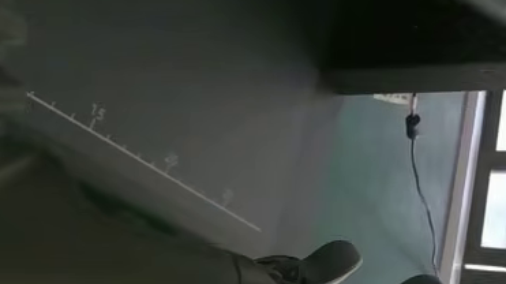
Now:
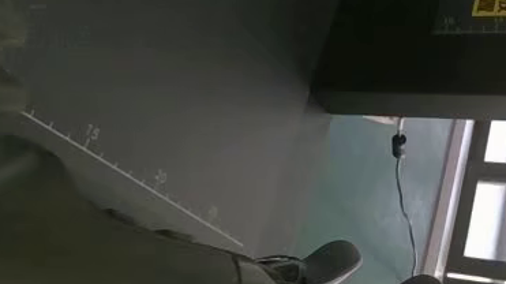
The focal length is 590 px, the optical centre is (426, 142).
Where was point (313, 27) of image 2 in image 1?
[318, 5]
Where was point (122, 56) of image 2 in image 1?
[123, 31]
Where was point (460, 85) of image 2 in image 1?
[471, 54]
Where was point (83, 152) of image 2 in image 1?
[89, 131]
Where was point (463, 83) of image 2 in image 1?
[473, 52]
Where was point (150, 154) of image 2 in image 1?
[159, 135]
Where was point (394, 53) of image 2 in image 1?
[404, 27]
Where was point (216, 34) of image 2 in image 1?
[220, 10]
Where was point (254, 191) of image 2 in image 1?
[267, 174]
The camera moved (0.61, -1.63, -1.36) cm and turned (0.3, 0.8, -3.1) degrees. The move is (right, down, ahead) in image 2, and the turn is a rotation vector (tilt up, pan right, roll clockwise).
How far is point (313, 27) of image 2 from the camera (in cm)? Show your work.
Same point in image 1: (318, 5)
Lens distortion: small
With the camera's turn undone = (318, 5) rotated by (-0.3, -0.8, 3.1) degrees = (317, 2)
Parallax in y = 2 - 27 = -25 px
Pixels from centre = 2 - 142 = -140 px
Depth = (focal length * move down - pixels from centre * move ahead) / parallax = (590 * (-1.63) - (-140) * (-1.36)) / (-25) = (-961.7 - 190.4) / (-25) = -1152.1 / (-25) = 46.1 cm
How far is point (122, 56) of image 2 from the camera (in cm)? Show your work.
Same point in image 1: (123, 31)
Lens distortion: small
With the camera's turn undone = (123, 31) rotated by (-0.3, -0.8, 3.1) degrees = (119, 17)
Parallax in y = 17 - 56 = -39 px
Pixels from centre = 17 - 142 = -125 px
Depth = (focal length * move down - pixels from centre * move ahead) / parallax = (590 * (-1.63) - (-125) * (-1.36)) / (-39) = (-961.7 - 170) / (-39) = -1131.7 / (-39) = 29.0 cm
